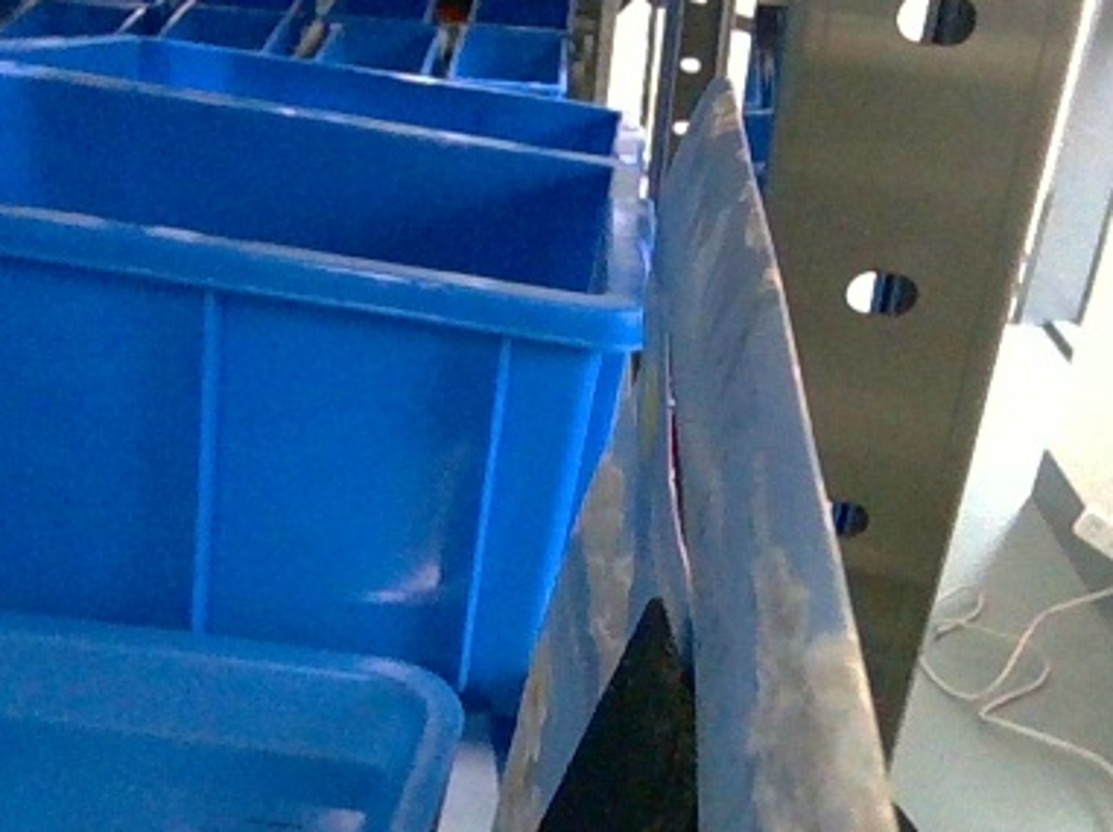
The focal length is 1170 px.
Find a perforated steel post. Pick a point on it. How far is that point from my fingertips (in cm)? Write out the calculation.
Where the fingertips would meet: at (698, 630), depth ≈ 10.1 cm
Perforated steel post: at (947, 80), depth ≈ 19.9 cm
Forward = object depth - fingertip depth = 19.9 - 10.1 = 9.8 cm
Right of the fingertips ≈ 5.1 cm
Down from the fingertips ≈ -7.2 cm
Straight-line distance = sqrt(forward^2 + right^2 + down^2) = sqrt(9.8^2 + 5.1^2 + (-7.2)^2) = 13.2 cm
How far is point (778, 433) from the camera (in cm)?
8.4
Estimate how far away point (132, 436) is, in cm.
40.0
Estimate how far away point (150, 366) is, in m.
0.393
